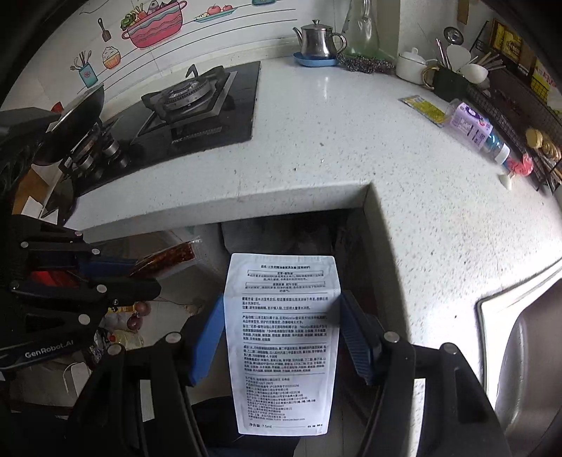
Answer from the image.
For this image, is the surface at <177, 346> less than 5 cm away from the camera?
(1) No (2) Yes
1
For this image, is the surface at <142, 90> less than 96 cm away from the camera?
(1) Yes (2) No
1
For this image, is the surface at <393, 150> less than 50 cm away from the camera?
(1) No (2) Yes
2
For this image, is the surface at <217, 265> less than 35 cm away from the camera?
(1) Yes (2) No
2
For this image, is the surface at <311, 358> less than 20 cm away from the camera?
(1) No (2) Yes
2
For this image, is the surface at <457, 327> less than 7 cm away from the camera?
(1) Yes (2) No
2
